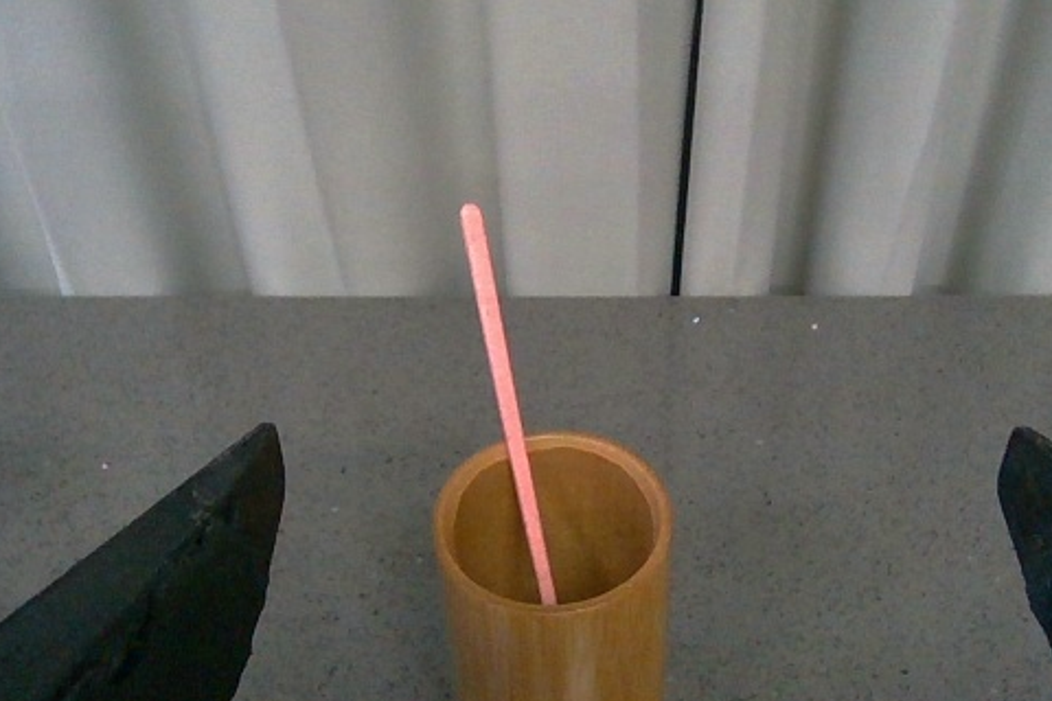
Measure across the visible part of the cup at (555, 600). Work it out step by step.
Real size ≈ 7.2 cm
Edges: (446, 600), (667, 600)
Size in pixels = 667 - 446 = 221 px
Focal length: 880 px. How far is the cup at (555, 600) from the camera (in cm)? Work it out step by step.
Distance from the camera = focal length · real size / size in pixels = 880 · 7.2 / 221 = 28.7 cm
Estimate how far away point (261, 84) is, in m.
0.559
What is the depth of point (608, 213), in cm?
60.4
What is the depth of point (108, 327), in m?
0.611
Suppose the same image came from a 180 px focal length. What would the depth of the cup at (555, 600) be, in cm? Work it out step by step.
Distance from the camera = focal length · real size / size in pixels = 180 · 7.2 / 221 = 5.9 cm
